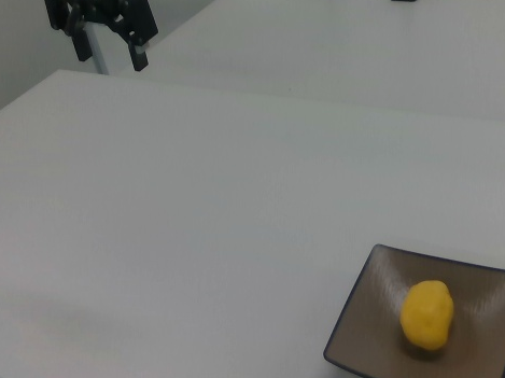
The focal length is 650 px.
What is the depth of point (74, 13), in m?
0.815
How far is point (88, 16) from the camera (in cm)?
81.5
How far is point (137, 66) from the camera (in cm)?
82.8
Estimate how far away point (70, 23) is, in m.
0.829
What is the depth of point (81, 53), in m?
0.866
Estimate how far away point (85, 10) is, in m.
0.811
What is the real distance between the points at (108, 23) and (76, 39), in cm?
8.0
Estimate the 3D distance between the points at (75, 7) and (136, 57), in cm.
9.4
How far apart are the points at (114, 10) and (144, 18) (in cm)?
3.9
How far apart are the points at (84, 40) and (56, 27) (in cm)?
3.9
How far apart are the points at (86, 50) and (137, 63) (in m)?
0.094
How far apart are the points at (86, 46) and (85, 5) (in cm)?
8.0
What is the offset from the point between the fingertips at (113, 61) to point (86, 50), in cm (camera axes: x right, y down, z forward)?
-3.9, -1.7, 1.3
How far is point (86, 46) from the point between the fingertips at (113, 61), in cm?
4.6
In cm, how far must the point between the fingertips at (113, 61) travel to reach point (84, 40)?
5.0
